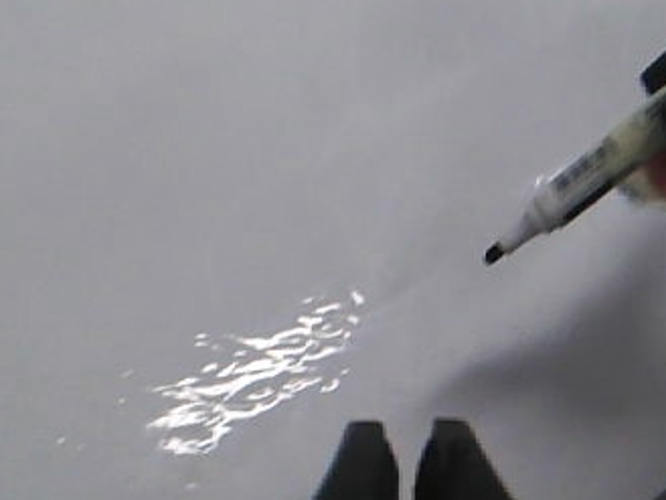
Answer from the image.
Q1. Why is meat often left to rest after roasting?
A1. So its juices stay in when cut

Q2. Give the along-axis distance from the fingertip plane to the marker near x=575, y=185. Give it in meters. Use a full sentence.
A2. Along the gripper's pointing direction, the marker near x=575, y=185 lies ahead of the fingertips by 0.188 metres.

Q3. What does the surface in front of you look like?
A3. It is a plain, glossy, whitish-grey surface.

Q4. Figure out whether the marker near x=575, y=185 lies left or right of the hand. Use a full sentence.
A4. To reach the marker near x=575, y=185, the hand has to go right.

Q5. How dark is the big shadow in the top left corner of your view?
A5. The big shadow is at the lower right, not the top left.

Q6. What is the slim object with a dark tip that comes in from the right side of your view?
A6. It is a marker pen, with its tip uncovered.

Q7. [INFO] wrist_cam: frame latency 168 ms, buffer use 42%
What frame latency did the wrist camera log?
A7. 168 ms

